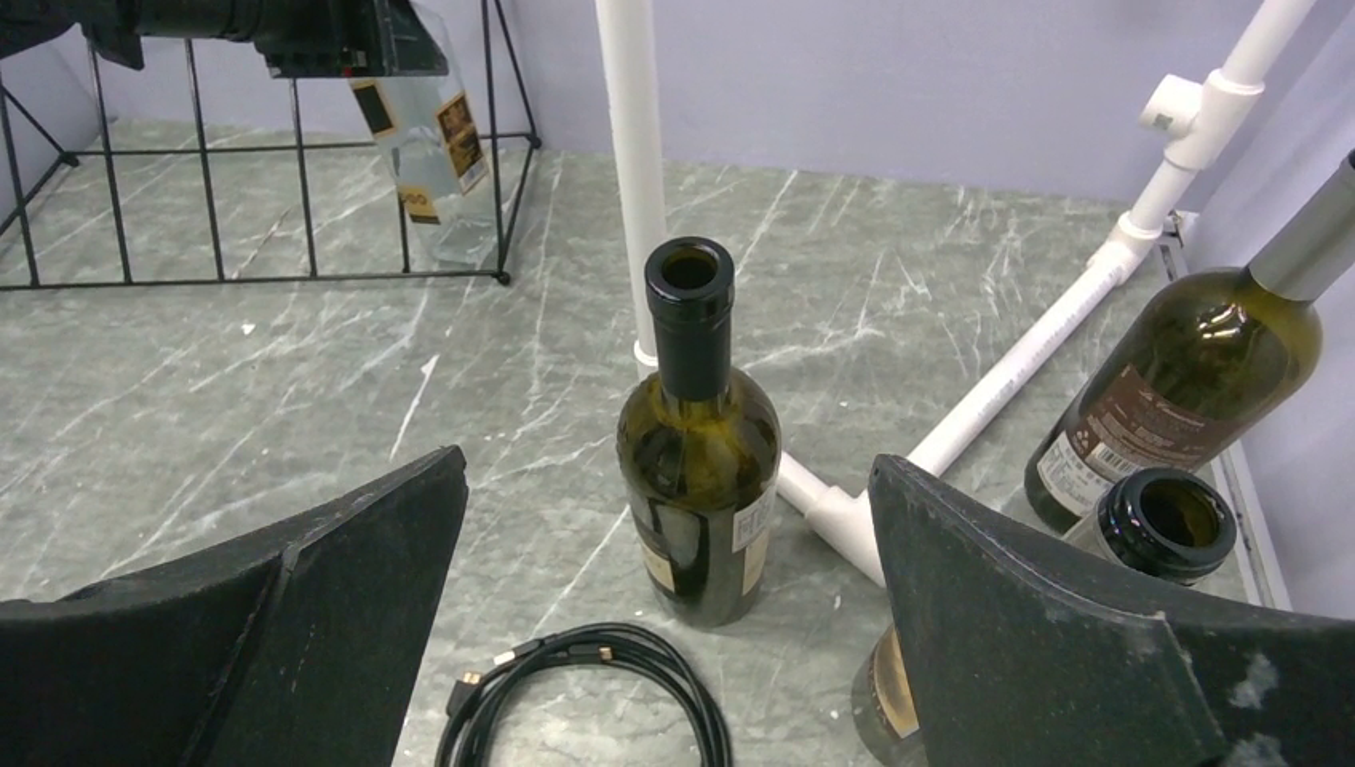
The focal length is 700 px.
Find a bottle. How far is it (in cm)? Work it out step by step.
Location: (699, 430)
Opposite edges: (617, 432), (778, 432)
Span in pixels = 778 - 617 = 161 px
Actual span ~ 7.0 cm
Distance from the camera = focal length * actual span / span in pixels = 700 * 7.0 / 161 = 30.4 cm
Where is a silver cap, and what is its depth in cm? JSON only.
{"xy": [1306, 256], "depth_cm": 28.1}
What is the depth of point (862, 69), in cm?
60.1
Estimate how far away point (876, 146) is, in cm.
65.9
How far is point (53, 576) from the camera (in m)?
0.479
